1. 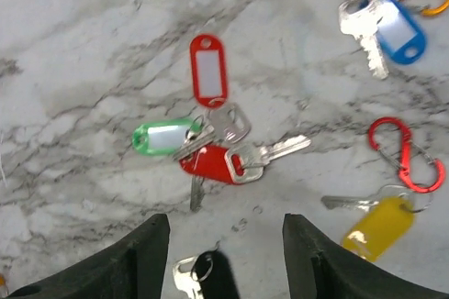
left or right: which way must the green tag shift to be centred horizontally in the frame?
right
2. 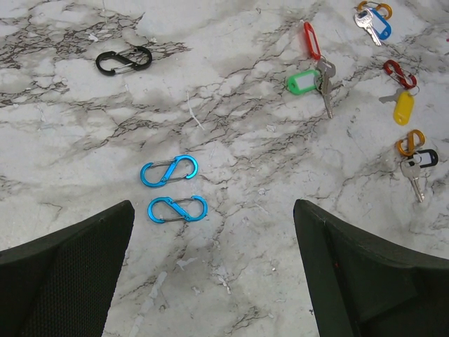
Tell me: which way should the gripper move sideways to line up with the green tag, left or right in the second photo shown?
right
